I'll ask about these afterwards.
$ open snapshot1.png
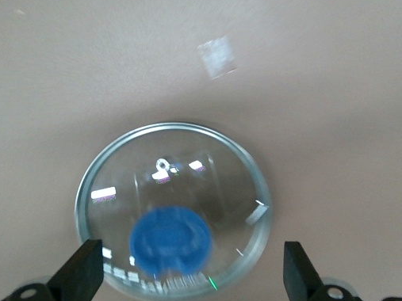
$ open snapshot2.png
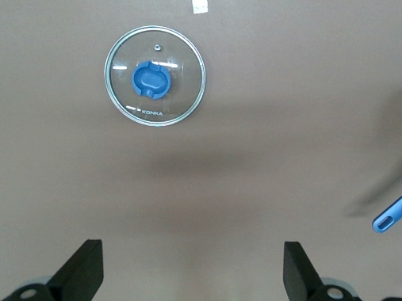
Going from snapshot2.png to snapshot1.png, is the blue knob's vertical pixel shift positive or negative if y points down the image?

positive

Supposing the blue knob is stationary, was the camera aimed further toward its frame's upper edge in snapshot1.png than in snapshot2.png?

yes

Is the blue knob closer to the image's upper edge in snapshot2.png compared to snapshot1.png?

yes

